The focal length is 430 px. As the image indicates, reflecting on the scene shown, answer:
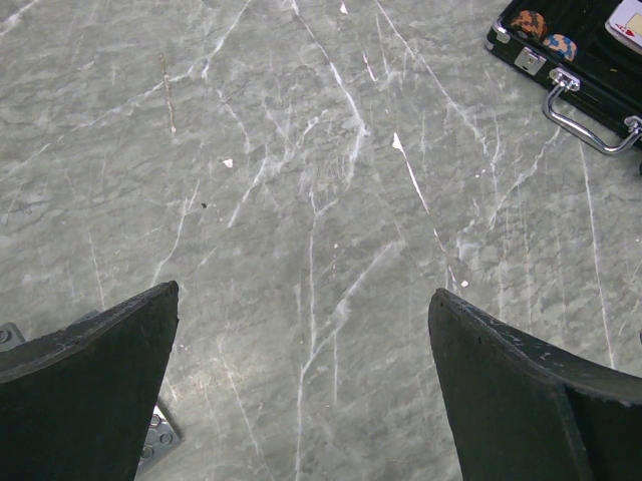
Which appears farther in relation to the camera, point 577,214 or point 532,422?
point 577,214

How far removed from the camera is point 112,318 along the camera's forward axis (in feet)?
0.352

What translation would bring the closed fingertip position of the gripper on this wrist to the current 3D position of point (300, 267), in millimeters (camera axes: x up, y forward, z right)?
(-6, 252, -13)

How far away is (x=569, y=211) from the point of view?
0.454 meters

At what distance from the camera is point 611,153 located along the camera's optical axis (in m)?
0.484

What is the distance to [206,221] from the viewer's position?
0.407 meters

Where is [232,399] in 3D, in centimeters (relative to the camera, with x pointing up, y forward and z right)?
(-13.1, 35.4, -7.3)

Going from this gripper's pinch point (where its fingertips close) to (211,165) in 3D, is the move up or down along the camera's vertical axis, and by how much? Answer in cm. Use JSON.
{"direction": "up", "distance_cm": 9.2}

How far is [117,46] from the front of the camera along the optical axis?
0.469m

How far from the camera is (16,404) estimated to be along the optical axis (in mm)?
67

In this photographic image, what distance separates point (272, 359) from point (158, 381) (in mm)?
248

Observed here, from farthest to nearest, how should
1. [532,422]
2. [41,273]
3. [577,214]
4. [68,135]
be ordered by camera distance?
1. [577,214]
2. [68,135]
3. [41,273]
4. [532,422]

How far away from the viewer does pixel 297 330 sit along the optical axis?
1.248ft

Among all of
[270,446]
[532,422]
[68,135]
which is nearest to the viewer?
[532,422]

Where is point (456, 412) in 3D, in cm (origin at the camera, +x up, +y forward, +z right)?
(-4.9, 12.3, 3.9)

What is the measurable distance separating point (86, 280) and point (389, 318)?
10.65 inches

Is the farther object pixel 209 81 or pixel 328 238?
pixel 209 81

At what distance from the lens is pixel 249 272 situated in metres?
0.395

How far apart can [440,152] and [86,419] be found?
0.434 meters

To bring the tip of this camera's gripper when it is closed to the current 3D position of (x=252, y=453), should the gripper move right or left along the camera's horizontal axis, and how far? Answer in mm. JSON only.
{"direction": "left", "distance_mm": 48}

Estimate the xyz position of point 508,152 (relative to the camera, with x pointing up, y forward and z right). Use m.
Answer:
(0.096, 0.473, 0.205)

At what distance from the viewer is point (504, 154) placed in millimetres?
471

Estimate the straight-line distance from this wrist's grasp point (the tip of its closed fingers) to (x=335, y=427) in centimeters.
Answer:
24.7

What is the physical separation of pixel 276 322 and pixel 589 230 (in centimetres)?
33.6

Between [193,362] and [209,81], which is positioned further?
[209,81]

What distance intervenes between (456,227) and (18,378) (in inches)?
16.18

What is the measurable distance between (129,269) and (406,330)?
0.834ft
